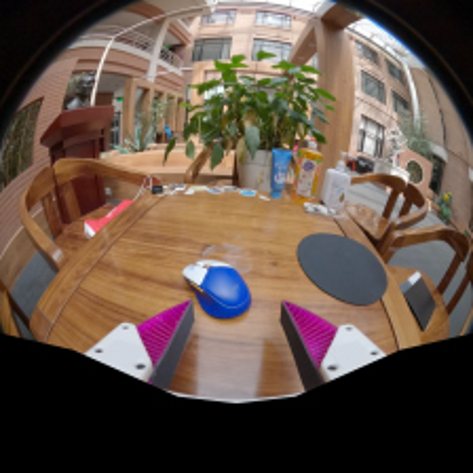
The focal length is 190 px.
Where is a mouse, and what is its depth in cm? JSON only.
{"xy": [218, 288], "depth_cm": 21.3}
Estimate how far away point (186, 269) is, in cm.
24.9
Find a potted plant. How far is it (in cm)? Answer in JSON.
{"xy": [241, 117], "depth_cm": 83.3}
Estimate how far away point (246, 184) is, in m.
1.009
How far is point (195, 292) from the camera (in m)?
0.240
